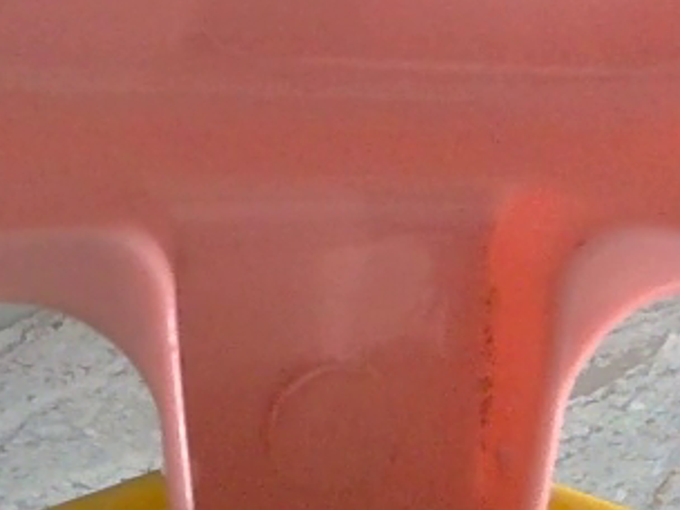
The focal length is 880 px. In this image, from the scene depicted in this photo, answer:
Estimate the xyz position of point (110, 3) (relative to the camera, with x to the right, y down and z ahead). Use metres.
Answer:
(-0.023, -0.025, 0.086)

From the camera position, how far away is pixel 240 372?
59mm

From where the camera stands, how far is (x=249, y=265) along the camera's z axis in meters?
0.06

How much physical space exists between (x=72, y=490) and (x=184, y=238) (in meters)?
0.09

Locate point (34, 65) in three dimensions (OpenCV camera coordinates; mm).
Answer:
(-30, -19, 85)

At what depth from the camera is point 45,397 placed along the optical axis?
0.12 m

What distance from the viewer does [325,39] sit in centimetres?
9.0

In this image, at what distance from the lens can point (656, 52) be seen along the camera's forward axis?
9.6 centimetres

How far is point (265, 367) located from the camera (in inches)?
2.34

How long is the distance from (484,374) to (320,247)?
0.56 inches

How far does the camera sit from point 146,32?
8.7 centimetres

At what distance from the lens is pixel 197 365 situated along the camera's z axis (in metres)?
0.06

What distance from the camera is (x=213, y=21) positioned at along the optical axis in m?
0.09

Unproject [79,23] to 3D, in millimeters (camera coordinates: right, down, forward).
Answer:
(-26, -23, 86)

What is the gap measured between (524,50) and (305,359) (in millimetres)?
50

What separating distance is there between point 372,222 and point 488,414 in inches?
0.61
